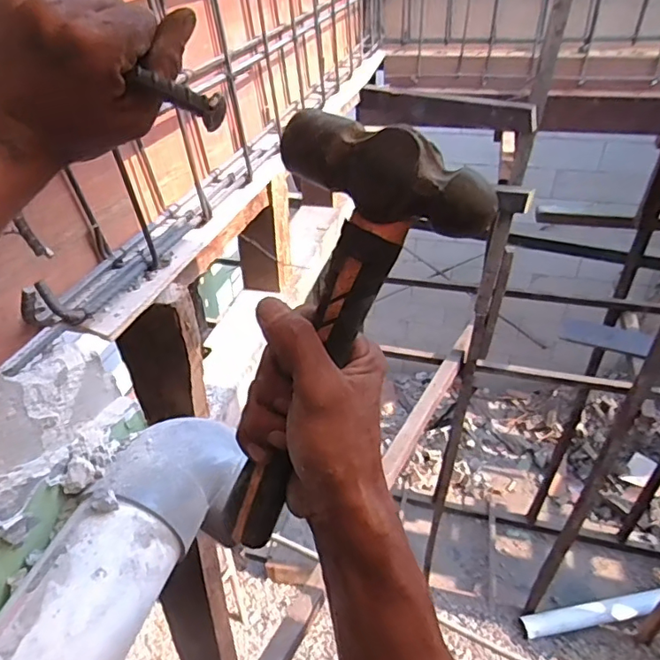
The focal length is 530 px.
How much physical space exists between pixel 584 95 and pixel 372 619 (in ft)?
6.464

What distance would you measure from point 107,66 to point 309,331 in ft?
0.542

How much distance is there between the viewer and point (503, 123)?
153.3 cm

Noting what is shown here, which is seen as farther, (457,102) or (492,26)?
(492,26)

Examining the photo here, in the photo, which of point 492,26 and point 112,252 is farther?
point 492,26

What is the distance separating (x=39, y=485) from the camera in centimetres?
48.7

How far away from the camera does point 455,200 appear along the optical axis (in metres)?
0.250

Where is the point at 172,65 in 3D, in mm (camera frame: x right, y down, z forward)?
(-86, -143, 285)

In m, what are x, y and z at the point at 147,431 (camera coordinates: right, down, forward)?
(-0.200, 0.111, 0.572)

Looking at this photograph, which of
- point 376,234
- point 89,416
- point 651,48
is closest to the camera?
point 376,234

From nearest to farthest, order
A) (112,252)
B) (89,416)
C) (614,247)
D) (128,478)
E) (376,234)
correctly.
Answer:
(376,234)
(128,478)
(89,416)
(112,252)
(614,247)

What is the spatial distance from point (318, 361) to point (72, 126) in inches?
7.05

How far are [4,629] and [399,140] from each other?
45.9cm

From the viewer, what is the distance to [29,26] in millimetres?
240

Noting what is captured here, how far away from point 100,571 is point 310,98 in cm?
122.6

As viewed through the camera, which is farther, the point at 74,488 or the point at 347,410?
the point at 74,488

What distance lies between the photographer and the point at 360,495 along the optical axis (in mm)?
285

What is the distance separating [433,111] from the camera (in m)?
1.596

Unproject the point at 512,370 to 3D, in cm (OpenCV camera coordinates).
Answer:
(72.0, 15.9, 213.7)

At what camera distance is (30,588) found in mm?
434

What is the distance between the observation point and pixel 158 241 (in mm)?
705

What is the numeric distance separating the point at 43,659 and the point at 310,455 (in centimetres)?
29.8

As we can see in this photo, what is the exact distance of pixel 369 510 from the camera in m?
0.287
